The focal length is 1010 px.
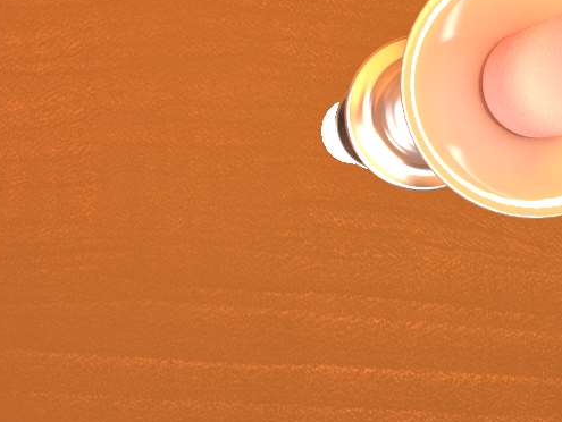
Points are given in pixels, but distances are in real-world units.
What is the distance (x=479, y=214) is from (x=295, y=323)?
0.20 ft

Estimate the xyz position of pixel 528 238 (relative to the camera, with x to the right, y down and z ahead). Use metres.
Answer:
(0.07, 0.01, 0.28)

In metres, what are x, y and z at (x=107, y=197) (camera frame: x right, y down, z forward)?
(-0.05, 0.00, 0.28)

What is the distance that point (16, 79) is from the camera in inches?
11.1

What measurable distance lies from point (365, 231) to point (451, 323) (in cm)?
4

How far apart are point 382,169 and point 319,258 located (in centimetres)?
3

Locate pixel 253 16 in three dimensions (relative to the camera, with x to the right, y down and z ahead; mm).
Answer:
(-8, -54, 279)

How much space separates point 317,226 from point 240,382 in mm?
49

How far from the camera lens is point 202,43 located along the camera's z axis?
0.28 meters

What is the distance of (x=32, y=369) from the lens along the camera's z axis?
286mm

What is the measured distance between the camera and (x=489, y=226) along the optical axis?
282 mm

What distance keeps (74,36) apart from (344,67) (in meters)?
0.08

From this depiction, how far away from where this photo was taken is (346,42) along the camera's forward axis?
279mm

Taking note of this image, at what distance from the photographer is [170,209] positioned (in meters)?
0.28

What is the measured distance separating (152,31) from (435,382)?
0.41 feet

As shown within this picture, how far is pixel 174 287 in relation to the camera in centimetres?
28

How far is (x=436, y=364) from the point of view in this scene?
28 cm

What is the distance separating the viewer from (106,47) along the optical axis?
28cm
